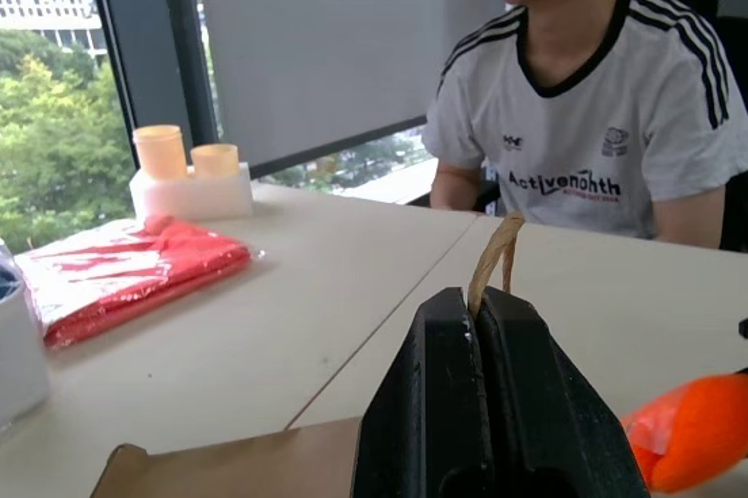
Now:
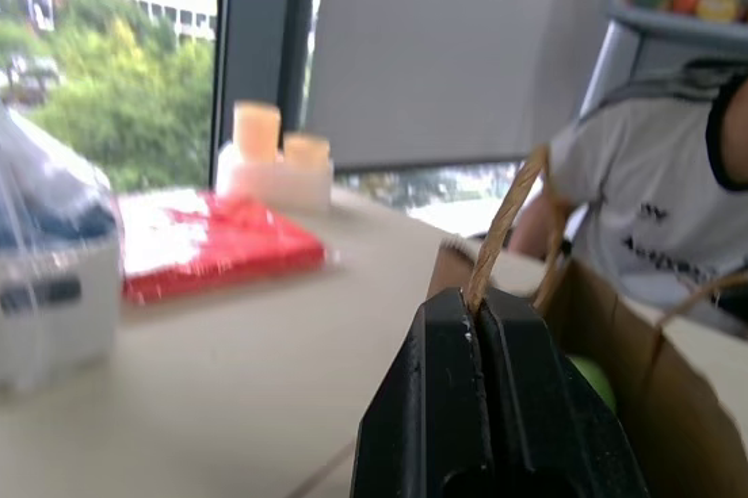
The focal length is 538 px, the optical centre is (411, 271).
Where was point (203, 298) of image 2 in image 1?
[135, 325]
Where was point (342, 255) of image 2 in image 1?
[268, 252]
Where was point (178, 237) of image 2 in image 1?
[100, 272]
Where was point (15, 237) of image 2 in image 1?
out of view
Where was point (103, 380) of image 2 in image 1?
[46, 425]
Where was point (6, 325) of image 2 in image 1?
out of view
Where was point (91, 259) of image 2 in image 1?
out of view
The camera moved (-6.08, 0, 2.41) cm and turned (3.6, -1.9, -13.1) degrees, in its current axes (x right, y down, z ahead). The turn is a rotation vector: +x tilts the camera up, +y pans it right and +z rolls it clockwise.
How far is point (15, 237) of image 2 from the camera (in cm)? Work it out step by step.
Same point in image 1: out of view, so can't triangulate
Depth ≈ 30.5 cm
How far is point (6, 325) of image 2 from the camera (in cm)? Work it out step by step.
Same point in image 1: out of view, so can't triangulate
Depth ≈ 29.1 cm
